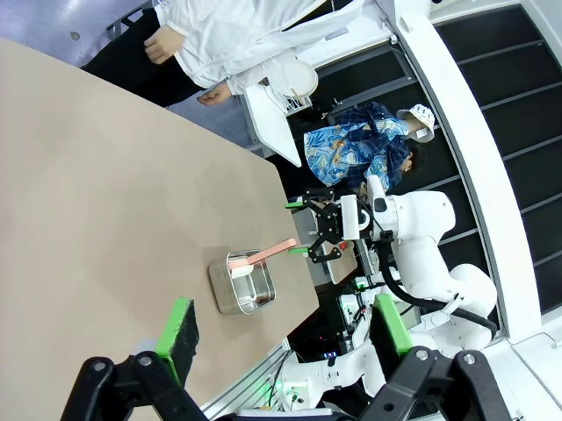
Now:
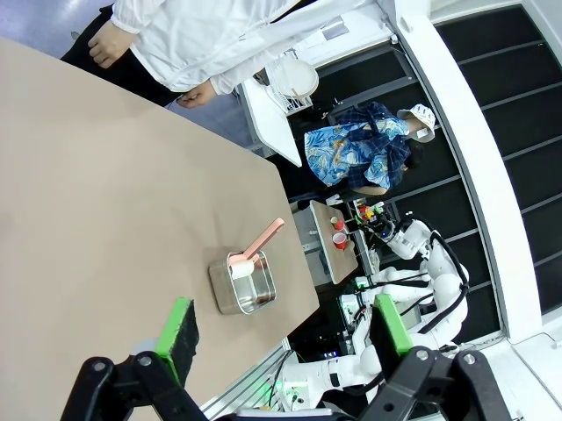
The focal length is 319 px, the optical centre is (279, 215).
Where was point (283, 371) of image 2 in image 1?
[283, 371]
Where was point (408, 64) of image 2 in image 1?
[408, 64]
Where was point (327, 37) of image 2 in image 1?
[327, 37]
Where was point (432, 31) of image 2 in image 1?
[432, 31]
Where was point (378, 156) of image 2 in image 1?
[378, 156]
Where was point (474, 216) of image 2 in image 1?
[474, 217]
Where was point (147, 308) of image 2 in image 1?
[148, 308]
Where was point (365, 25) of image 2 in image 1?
[365, 26]
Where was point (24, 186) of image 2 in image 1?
[24, 186]
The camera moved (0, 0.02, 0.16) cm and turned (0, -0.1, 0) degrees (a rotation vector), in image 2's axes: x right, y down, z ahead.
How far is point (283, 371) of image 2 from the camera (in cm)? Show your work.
In image 1: (283, 371)
Lens distortion: too large to triangulate
Depth by eye ≈ 101.2 cm
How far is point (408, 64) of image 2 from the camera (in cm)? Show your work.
In image 1: (408, 64)
Lens distortion: too large to triangulate
Depth by eye ≈ 414.2 cm
